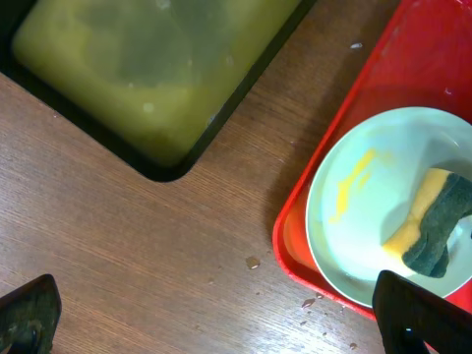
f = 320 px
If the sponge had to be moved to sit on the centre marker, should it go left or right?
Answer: Left.
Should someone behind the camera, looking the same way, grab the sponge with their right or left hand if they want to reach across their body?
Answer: Left.
